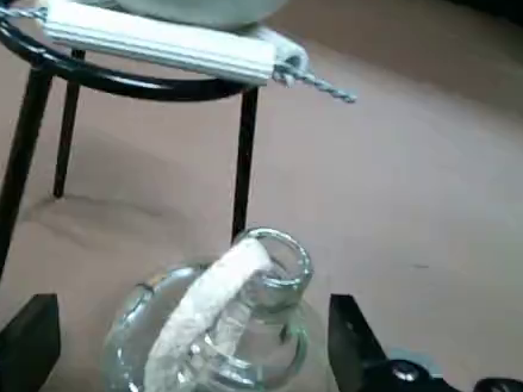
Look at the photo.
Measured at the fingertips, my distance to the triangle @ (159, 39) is 9.0 cm.
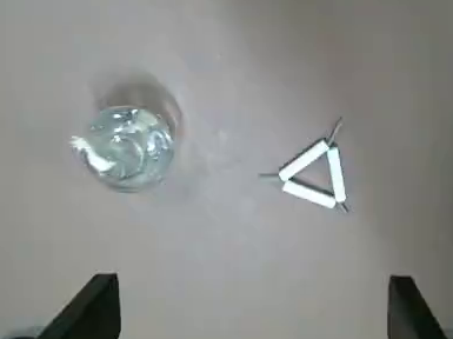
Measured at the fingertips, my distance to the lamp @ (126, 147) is 25.4 cm.
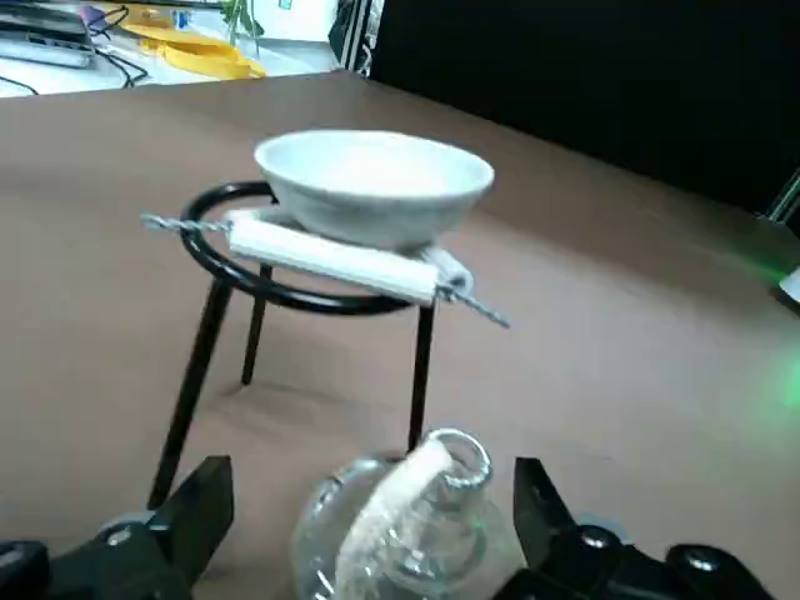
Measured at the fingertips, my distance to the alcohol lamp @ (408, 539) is 3.0 cm.
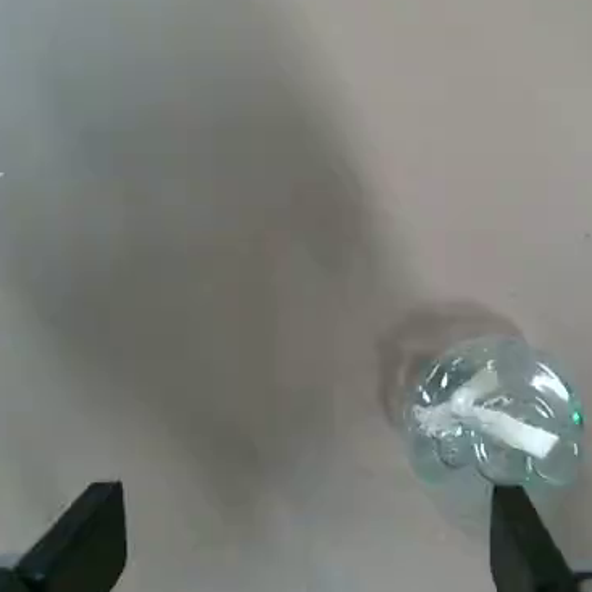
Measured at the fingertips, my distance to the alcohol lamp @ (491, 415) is 16.1 cm.
